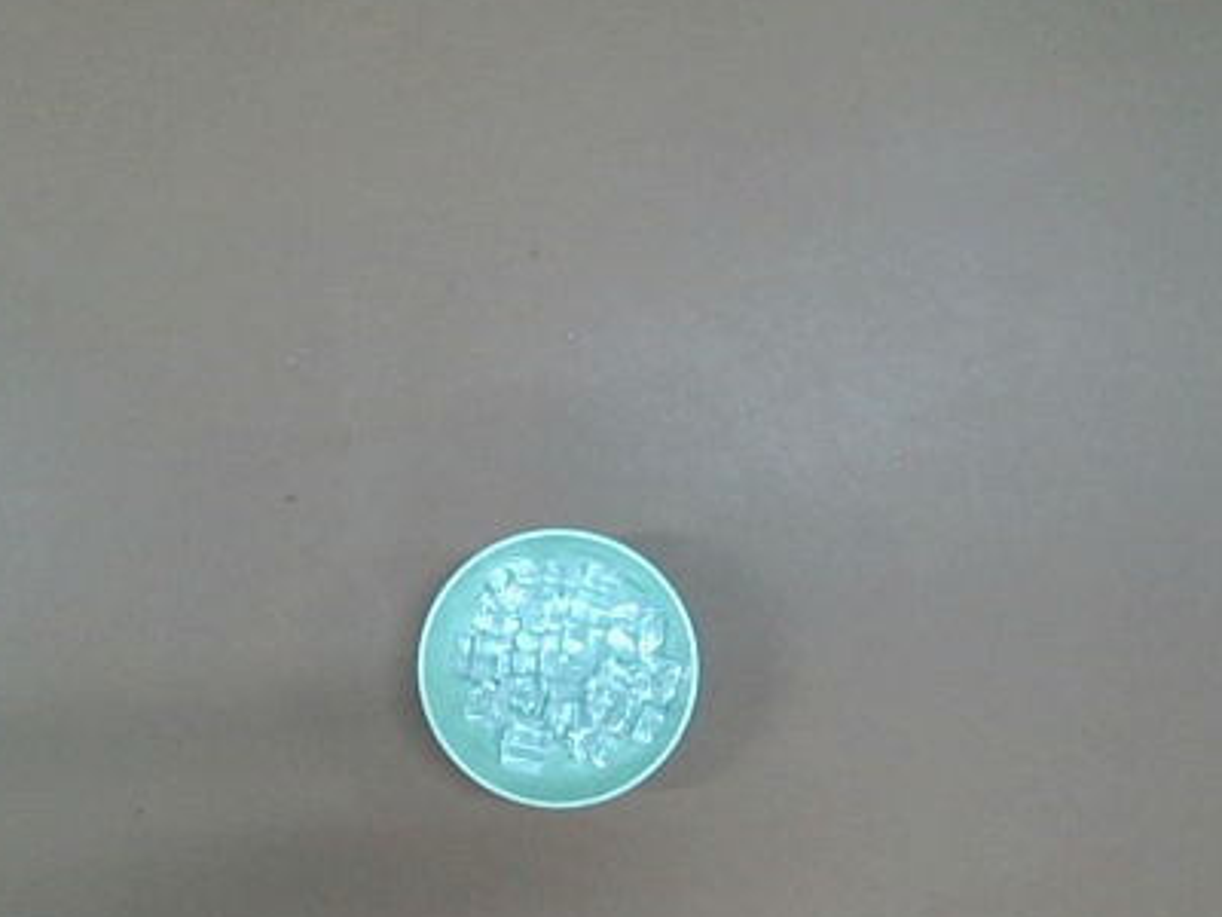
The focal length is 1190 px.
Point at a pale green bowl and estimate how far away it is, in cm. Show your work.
Location: (569, 784)
Edges: (420, 669), (698, 669)
Apparent size = 698 - 420 = 278 px
Real size ~ 13.6 cm
Depth = focal length * real size / apparent size = 1190 * 13.6 / 278 = 58.2 cm
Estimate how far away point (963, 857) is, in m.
0.63
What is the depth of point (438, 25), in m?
0.59
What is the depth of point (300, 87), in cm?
59.7
